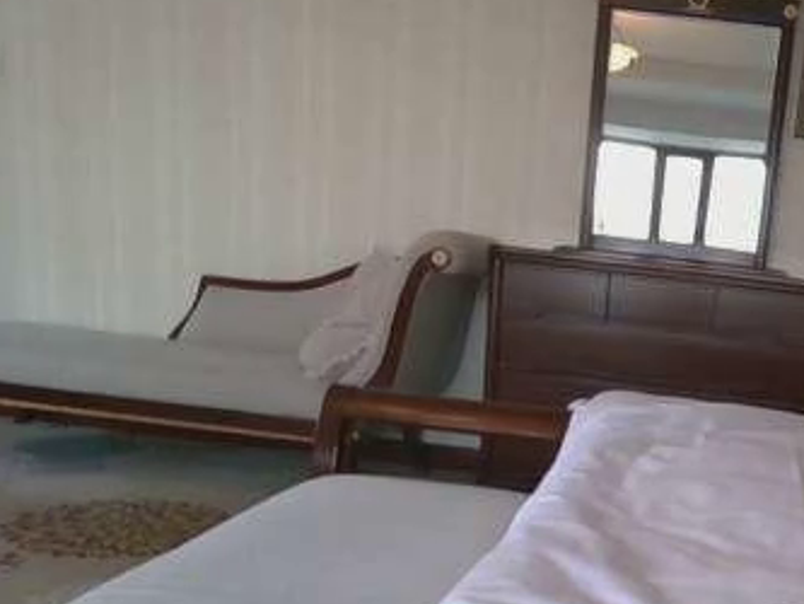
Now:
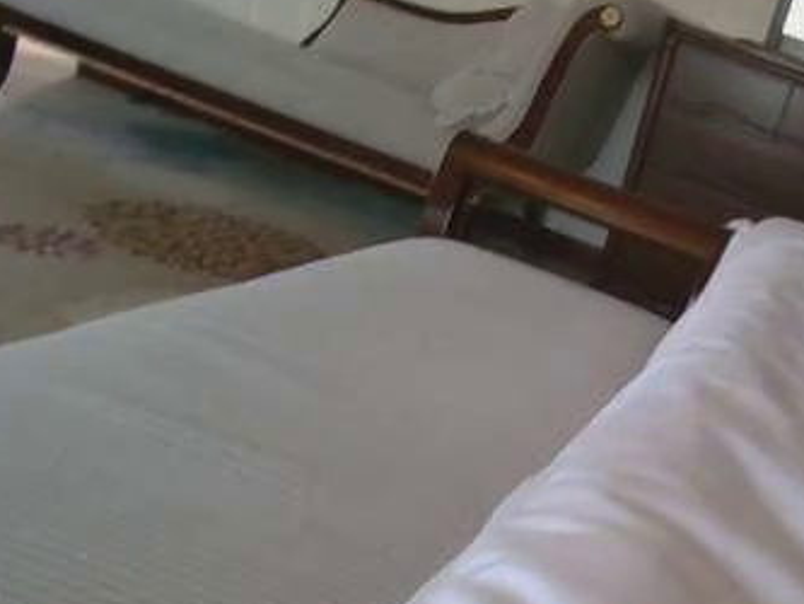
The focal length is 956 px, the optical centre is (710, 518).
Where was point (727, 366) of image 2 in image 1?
[555, 511]
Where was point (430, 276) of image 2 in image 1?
[330, 506]
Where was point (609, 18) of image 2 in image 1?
[439, 259]
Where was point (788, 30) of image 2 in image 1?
[596, 229]
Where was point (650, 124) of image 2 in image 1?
[495, 335]
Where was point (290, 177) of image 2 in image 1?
[181, 454]
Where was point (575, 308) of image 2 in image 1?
[455, 502]
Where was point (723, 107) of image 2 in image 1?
[554, 307]
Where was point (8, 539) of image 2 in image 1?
out of view
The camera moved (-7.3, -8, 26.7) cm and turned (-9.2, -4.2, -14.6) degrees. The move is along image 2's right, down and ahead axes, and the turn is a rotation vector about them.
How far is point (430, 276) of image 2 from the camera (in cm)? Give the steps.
Match in image 1: (330, 506)
Lens distortion: small
With the camera's turn undone = (330, 506) rotated by (9.2, 4.2, 14.6) degrees = (435, 268)
Parallax in y = 268 − 276 = -8 px, too small to triangulate
Estimated depth ≈ 122.0 cm
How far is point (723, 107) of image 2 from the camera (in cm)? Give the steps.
Match in image 1: (554, 307)
Lens distortion: small
With the camera's turn undone = (554, 307) rotated by (9.2, 4.2, 14.6) degrees = (699, 117)
Parallax in x = 699 − 723 = -24 px
Pixels from centre = 699 − 710 = -11 px
Depth = (focal length × move right − pixels from centre × move ahead) ÷ parallax = (956 × (-7.3) − (-11) × 26.7) ÷ (-24) = (-6978.8 − (-293.7)) ÷ (-24) = -6685.1 ÷ (-24) = 278.5 cm
